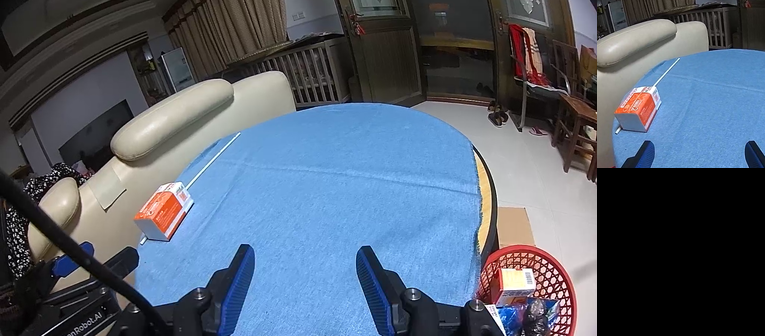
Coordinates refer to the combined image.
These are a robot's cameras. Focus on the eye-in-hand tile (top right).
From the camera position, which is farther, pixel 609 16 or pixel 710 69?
pixel 609 16

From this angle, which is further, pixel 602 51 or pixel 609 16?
pixel 609 16

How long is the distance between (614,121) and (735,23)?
228.1 centimetres

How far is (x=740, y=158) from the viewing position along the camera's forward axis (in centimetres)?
26.2

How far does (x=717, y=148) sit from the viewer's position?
29.8 centimetres

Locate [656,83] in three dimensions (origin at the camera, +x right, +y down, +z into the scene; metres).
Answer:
(-0.104, -0.004, 0.636)

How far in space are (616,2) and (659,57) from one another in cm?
414.4

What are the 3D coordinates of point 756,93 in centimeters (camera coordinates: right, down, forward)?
(24.8, 2.5, 44.1)

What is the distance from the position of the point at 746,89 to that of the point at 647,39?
508 millimetres

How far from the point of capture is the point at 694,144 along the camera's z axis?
1.060 ft

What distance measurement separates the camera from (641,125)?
14.91 inches

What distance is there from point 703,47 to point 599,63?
767mm

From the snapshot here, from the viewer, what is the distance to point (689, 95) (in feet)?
1.654

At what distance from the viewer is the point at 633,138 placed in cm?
37.8

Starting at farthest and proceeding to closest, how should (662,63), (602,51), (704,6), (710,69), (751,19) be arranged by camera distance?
(704,6), (751,19), (662,63), (710,69), (602,51)

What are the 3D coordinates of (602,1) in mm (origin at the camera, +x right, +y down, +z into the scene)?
(-2476, -2608, 3598)

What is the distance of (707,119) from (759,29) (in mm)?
2076

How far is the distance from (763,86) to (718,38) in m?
1.902

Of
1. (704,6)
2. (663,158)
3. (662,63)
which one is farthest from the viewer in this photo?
(704,6)

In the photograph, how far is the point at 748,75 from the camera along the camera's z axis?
1.812ft

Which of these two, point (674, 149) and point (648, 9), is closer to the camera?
point (674, 149)

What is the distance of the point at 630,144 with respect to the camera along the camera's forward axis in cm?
36.2

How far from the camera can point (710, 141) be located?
32.2cm
